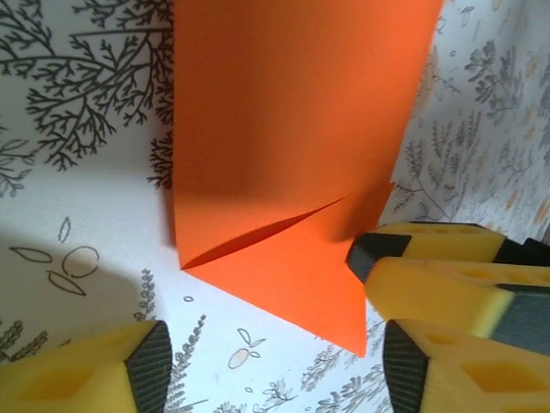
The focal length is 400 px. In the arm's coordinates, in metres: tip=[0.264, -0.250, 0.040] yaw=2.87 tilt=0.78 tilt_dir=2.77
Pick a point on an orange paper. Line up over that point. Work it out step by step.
Orange paper: at (303, 41)
Where the gripper would land: (216, 289)
Gap right in the picture ≈ 0.029 m
Gap up in the picture ≈ 0.061 m
Picture right, in the arm's axes = (cos(yaw), sin(yaw)) = (cos(2.87), sin(2.87)) = (-0.963, 0.268)
Picture up, in the arm's axes = (-sin(yaw), cos(yaw)) = (-0.268, -0.963)
Move = gap right × picture right + gap up × picture up = 0.029 × (-0.963, 0.268) + 0.061 × (-0.268, -0.963) = (-0.044, -0.051) m
Target = tip + move = (0.264, -0.250) + (-0.044, -0.051) = (0.220, -0.301) m
Length of the move = √((-0.044)² + (-0.051)²) = 0.067 m
Lined up already (within 0.02 m)? 0.067 ≥ 0.02, so no
